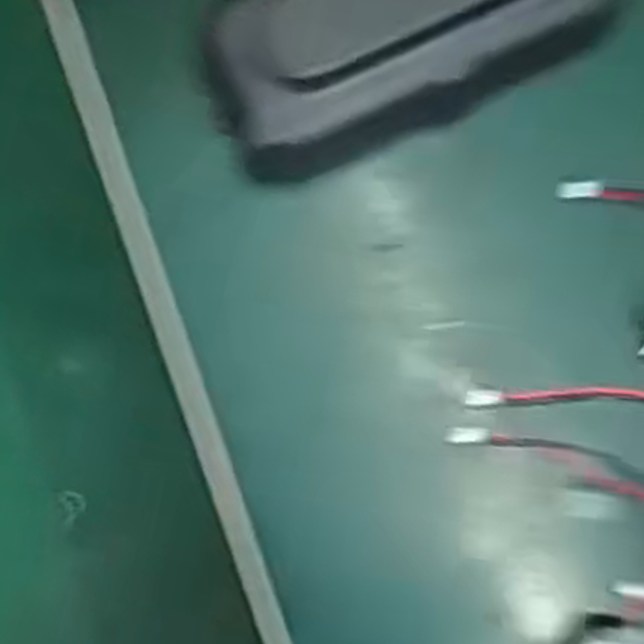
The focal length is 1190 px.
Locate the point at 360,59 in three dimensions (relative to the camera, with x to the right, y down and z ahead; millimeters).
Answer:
(10, -65, 294)

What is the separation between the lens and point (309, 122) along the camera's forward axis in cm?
29.5

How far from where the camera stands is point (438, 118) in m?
0.31

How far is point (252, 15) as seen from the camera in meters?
0.30

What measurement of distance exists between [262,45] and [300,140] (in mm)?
26

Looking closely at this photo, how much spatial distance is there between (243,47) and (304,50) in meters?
0.02

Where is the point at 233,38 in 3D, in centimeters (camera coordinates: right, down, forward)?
(-2.2, -7.2, 29.7)

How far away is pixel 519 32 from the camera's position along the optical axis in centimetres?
30.0

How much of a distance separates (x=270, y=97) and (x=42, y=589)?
84.3cm

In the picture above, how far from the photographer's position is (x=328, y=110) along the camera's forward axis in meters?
0.29

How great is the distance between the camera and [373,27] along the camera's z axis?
0.30 meters

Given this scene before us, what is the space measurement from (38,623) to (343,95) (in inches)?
33.64

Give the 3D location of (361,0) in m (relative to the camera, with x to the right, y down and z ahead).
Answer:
(0.010, -0.082, 0.299)

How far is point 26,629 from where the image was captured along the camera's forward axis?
1.05 meters

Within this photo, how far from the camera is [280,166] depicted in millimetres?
302

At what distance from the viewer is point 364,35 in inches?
11.63
